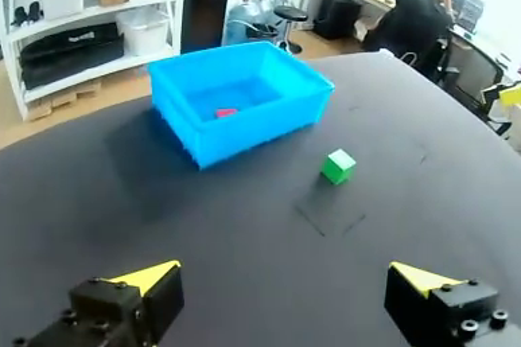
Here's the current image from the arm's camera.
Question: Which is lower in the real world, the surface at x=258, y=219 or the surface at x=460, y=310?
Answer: The surface at x=258, y=219.

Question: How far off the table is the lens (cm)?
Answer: Around 25.8 cm.

